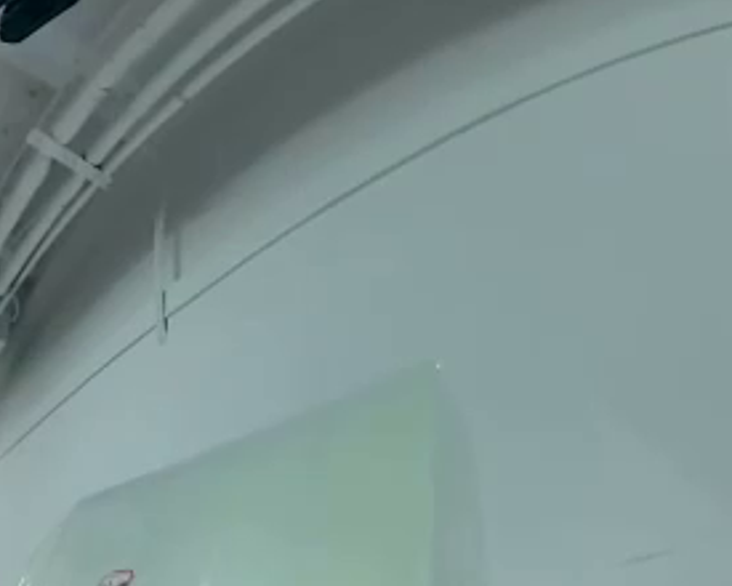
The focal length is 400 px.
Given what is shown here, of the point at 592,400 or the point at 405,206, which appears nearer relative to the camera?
the point at 592,400

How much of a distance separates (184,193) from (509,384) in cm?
163.6

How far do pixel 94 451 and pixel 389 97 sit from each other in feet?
5.962

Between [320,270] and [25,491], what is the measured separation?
2348 millimetres

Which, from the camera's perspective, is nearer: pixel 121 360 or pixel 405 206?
pixel 405 206

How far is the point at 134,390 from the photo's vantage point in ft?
4.660

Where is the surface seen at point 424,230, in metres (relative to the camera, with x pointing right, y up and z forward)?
(0.146, 0.158, 1.033)

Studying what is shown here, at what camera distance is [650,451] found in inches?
23.70

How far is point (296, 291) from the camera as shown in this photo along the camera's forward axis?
3.814ft

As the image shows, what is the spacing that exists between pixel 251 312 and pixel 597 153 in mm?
1025

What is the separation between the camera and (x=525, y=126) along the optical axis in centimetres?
102.0

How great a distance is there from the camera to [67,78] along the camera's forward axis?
178.9 centimetres

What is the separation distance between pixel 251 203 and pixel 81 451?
4.475 ft

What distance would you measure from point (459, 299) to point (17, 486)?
9.386 feet

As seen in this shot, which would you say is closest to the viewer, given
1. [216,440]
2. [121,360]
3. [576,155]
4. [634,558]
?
[634,558]

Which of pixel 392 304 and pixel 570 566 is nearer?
pixel 570 566

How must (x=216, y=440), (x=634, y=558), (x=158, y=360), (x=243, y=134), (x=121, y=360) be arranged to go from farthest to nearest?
(x=243, y=134) → (x=121, y=360) → (x=158, y=360) → (x=216, y=440) → (x=634, y=558)

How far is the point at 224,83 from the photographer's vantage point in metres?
2.048

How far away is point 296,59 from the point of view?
1757mm

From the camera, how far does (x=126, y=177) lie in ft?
7.538

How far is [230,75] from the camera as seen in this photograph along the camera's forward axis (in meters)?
2.059

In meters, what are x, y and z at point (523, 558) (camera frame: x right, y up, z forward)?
(0.305, -0.471, 0.615)

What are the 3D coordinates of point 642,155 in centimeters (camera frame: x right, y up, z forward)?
(61.6, 33.3, 83.9)
